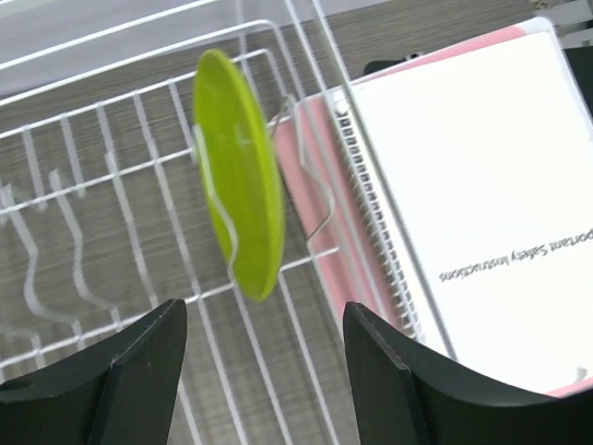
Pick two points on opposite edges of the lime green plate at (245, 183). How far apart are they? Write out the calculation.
Real span ≈ 13.4 cm
Opposite edges: (213, 49), (266, 296)
Span in pixels = √((266 - 213)² + (296 - 49)²) = 253 px
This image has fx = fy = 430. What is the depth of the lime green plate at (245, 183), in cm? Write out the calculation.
Depth = focal length × real span / span in pixels = 430 × 13.4 / 253 = 22.8 cm
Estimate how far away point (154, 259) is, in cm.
33.4
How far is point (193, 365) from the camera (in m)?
0.321
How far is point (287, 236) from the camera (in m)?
0.334
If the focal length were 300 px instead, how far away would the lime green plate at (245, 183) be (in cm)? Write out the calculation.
Depth = focal length × real span / span in pixels = 300 × 13.4 / 253 = 15.9 cm
